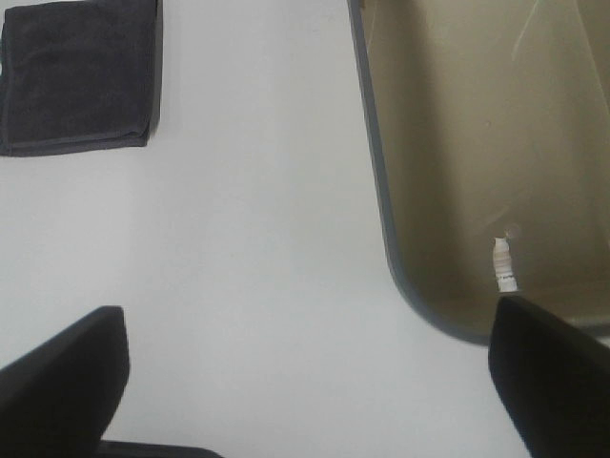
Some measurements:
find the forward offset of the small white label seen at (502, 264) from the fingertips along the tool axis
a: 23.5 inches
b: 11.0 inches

b

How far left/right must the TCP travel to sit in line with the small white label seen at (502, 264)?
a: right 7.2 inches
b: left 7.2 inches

a

